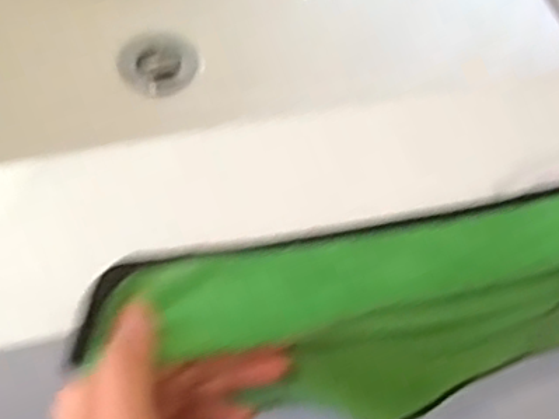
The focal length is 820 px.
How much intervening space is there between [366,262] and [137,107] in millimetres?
338

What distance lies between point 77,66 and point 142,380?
357 millimetres

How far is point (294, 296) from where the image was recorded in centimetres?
34.2

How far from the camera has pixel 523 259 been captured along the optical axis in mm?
362

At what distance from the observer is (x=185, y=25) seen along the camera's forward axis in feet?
2.079

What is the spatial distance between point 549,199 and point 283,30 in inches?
12.54

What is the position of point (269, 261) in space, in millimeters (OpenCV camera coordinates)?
(-4, 21, 343)

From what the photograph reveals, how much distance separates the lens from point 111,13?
62.0 centimetres

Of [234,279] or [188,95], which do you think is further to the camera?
[188,95]

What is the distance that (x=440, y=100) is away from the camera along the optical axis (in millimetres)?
442

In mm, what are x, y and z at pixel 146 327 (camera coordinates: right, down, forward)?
(-52, 46, 329)

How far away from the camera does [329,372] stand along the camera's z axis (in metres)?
0.412

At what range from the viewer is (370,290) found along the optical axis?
13.68 inches

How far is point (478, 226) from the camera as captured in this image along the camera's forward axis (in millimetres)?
360

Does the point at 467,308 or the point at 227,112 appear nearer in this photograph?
the point at 467,308

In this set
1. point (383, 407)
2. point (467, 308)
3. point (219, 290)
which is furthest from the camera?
point (383, 407)

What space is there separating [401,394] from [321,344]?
97 millimetres

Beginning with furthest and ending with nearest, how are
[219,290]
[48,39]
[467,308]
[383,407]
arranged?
[48,39]
[383,407]
[467,308]
[219,290]

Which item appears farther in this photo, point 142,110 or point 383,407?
point 142,110

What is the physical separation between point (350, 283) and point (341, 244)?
0.055 feet

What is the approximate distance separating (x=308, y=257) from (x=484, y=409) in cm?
47.4

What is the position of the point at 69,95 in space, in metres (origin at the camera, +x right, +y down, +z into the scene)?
(-0.156, -0.085, 0.609)

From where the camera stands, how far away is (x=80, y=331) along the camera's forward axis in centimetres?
32.6
